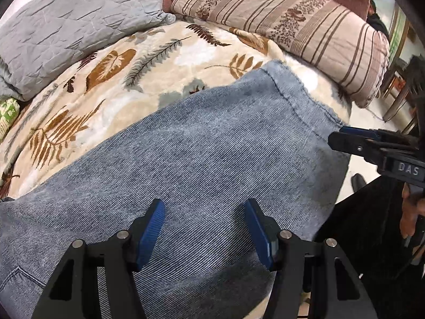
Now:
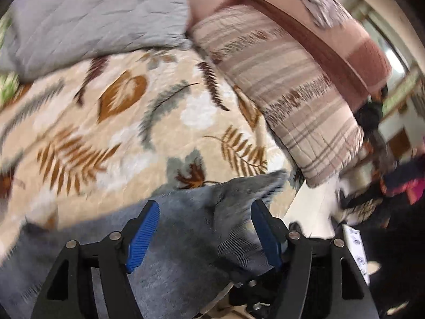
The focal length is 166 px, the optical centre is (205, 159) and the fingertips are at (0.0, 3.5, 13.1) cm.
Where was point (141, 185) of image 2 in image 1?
[122, 123]
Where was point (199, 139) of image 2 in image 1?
[200, 71]
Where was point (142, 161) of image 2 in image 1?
[123, 101]
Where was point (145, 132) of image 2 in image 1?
[131, 79]
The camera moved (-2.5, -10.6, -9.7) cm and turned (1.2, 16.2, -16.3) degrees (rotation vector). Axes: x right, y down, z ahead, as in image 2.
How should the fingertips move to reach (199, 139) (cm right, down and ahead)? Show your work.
In image 1: (200, 71)
Lens distortion: too large to triangulate
Estimated depth ≈ 34.0 cm
Right of the camera = (x − centre x) × depth / focal length = (199 − 205) × 34.0 / 166 = -1.2 cm
Down from the camera = (y − centre y) × depth / focal length = (139 − 159) × 34.0 / 166 = -4.1 cm
Offset = (right, down, depth) − fingertips = (-1.2, -4.1, 34.0) − (0.0, 3.5, 13.1) = (-1.2, -7.6, 20.9) cm
Between the fingers? no
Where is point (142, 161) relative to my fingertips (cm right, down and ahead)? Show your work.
In image 1: (123, 101)
Lens distortion: too large to triangulate
Estimated depth ≈ 25.0 cm
Right of the camera ≈ -9.8 cm
Down from the camera ≈ 0.3 cm
Offset = (right, down, depth) − fingertips = (-9.8, 0.3, 25.0) − (0.0, 3.5, 13.1) = (-9.8, -3.2, 11.9) cm
Between the fingers? no
